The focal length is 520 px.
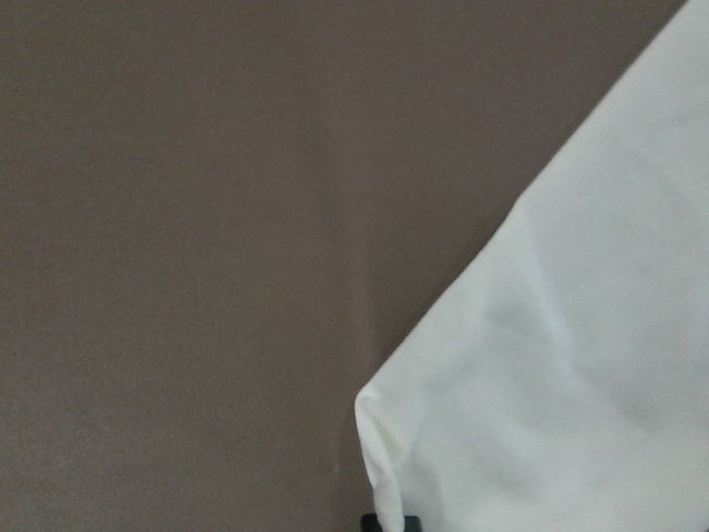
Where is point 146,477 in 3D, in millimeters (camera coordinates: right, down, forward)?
(-61, 61, 150)

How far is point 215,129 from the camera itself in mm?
134

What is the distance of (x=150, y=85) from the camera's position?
5.19 inches

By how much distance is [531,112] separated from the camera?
13.6 cm

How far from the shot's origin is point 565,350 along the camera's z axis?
0.16 m

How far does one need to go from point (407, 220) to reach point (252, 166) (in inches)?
1.72

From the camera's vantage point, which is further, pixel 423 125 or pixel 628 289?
pixel 628 289

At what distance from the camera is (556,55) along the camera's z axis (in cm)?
13.4

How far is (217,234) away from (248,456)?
6.5cm

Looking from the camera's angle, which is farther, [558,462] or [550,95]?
[558,462]

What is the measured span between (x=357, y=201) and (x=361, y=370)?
0.158 feet

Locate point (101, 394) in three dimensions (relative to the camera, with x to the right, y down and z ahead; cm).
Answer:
(-7.2, 3.5, 14.5)

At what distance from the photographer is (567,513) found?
0.523ft

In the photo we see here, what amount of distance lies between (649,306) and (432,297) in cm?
7.0

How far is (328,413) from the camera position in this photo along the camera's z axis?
0.488 feet

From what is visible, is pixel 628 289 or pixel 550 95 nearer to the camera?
pixel 550 95

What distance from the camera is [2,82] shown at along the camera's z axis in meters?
0.13

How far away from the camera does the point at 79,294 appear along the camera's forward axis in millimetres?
140

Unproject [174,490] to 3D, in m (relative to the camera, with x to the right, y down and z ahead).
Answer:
(-0.053, 0.065, 0.151)

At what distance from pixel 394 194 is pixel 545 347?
0.219 ft
